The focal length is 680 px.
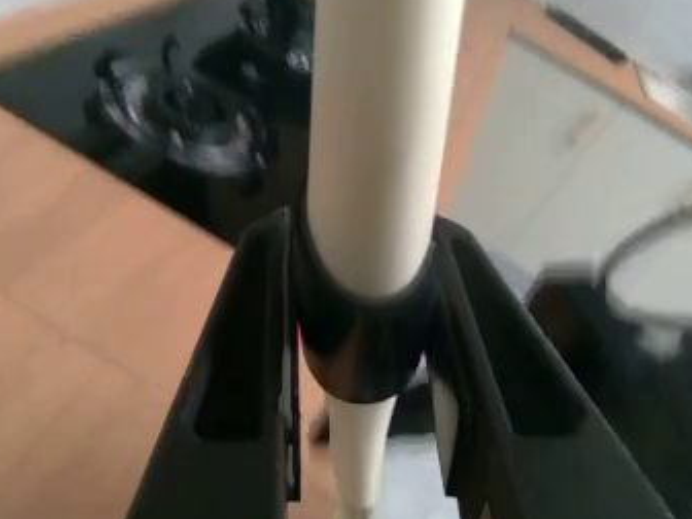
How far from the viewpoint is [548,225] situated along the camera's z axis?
234.6 centimetres

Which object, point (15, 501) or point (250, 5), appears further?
point (250, 5)

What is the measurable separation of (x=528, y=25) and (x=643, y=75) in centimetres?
47.5

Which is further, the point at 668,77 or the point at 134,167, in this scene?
the point at 668,77

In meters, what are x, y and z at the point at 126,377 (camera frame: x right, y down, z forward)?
(-0.158, 0.085, 0.475)

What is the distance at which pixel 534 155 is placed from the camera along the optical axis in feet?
7.412

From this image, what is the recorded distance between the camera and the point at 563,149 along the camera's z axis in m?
2.224

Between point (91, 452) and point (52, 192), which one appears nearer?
point (91, 452)

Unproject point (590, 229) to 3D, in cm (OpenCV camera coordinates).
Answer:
(81.2, -9.9, 231.4)

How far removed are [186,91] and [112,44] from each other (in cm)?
11.9

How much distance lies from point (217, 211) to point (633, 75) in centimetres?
207.4

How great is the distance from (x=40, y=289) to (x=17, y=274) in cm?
2.1

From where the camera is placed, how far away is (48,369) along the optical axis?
0.453 metres

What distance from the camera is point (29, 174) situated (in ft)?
1.922

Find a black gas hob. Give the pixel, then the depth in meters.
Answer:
[165, 95], 0.775 meters

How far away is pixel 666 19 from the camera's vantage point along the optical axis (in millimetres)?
2445

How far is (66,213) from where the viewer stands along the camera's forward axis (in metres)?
0.571

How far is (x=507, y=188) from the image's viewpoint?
2.321m
